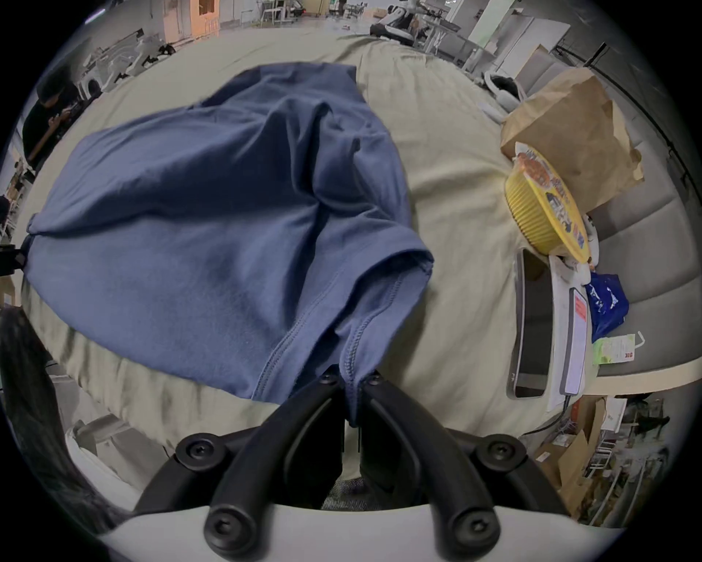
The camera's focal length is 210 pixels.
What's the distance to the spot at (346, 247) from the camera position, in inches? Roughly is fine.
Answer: The depth is 5 inches.
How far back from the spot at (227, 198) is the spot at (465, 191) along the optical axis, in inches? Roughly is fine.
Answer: Around 2 inches deeper.
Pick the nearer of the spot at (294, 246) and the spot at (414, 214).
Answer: That would be the spot at (294, 246).
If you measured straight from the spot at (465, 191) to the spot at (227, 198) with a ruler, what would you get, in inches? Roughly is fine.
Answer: About 9 inches, straight-line.
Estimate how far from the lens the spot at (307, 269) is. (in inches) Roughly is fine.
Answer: It's 5 inches away.
